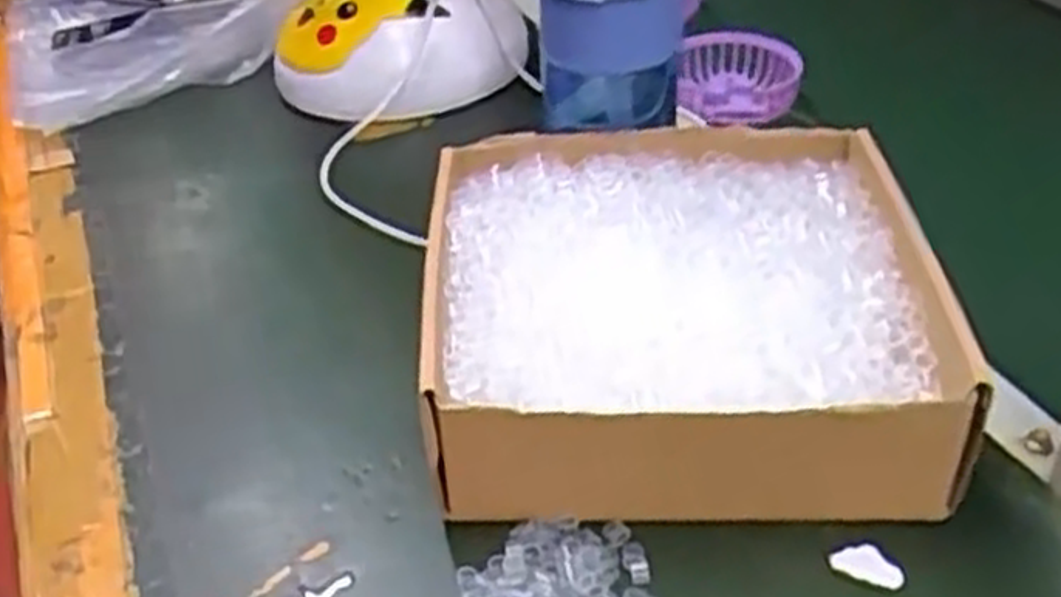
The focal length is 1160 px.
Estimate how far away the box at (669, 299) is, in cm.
53.4
